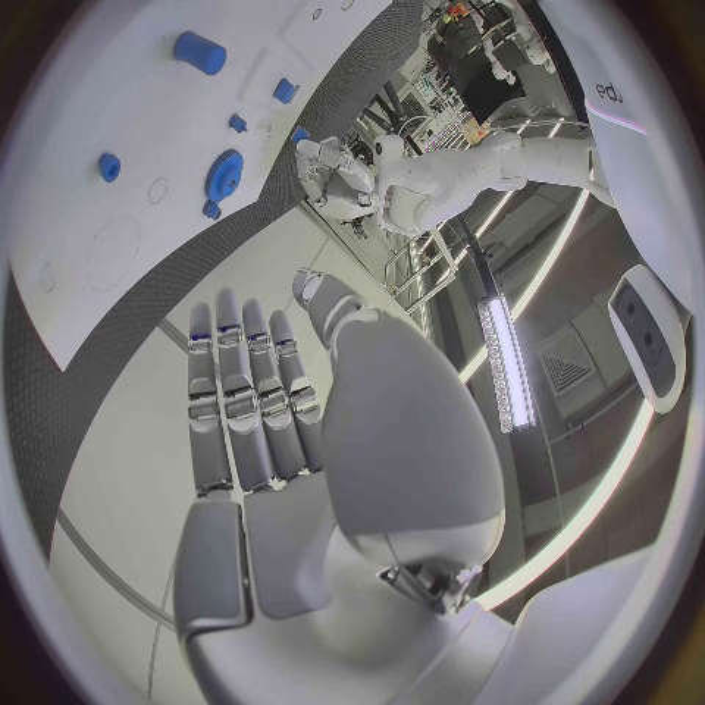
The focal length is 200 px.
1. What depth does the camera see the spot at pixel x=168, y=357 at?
That's 57.9 centimetres.
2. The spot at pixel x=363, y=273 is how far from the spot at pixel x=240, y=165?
roughly 120.4 centimetres
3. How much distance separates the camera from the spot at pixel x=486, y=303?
Estimated at 61.2 centimetres.
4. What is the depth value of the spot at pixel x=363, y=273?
135.3 centimetres.
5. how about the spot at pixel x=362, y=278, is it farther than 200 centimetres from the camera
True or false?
false
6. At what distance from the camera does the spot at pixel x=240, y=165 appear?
Maybe 20.4 centimetres.
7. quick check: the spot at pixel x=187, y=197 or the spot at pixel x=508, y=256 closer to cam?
the spot at pixel x=187, y=197
